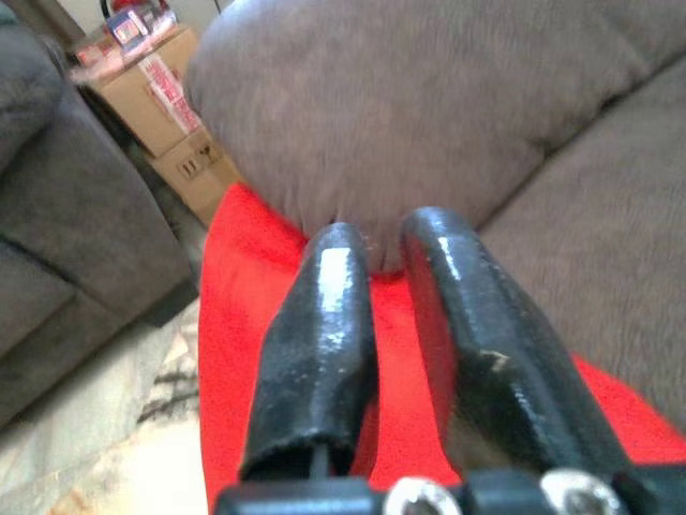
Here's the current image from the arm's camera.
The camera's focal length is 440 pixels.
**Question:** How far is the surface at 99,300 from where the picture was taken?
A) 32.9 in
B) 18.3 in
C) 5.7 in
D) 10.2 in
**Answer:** A)

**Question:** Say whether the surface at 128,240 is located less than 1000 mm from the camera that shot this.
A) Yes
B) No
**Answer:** A)

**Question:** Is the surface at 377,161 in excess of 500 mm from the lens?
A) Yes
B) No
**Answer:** B)

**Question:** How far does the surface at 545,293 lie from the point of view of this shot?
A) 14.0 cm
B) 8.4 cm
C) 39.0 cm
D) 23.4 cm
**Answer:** D)

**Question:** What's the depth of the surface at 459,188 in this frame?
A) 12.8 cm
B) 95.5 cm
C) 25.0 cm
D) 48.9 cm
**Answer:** C)

